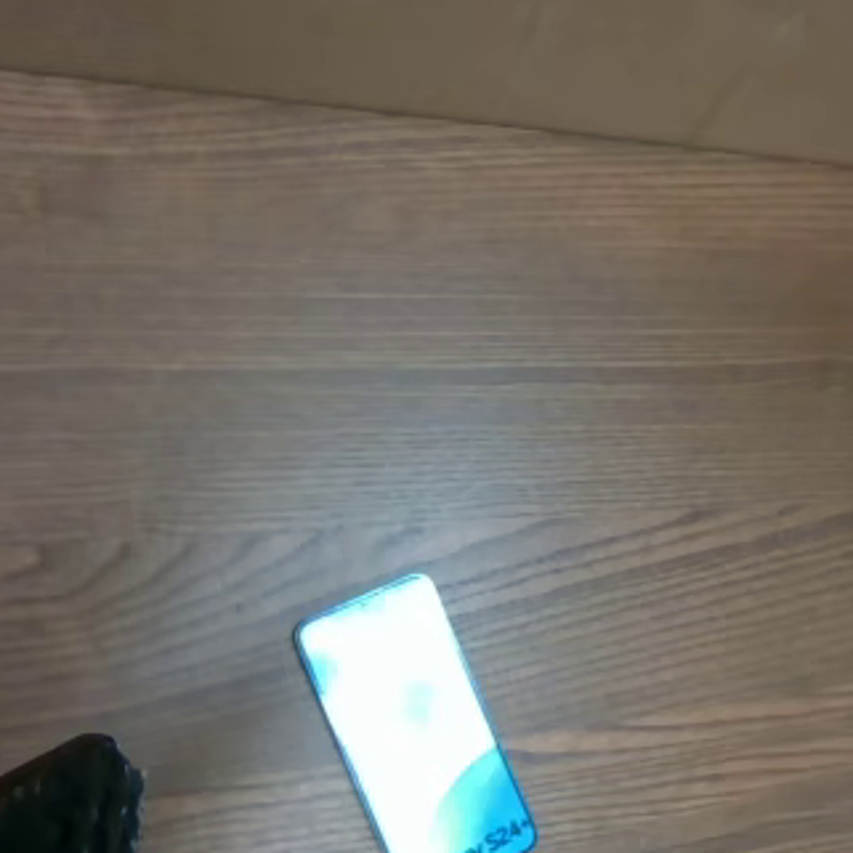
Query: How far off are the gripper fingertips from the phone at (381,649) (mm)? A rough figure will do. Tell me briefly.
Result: I estimate 370 millimetres.
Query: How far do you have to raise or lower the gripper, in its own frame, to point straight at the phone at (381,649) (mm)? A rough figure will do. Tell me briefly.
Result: You'd move 205 millimetres down.
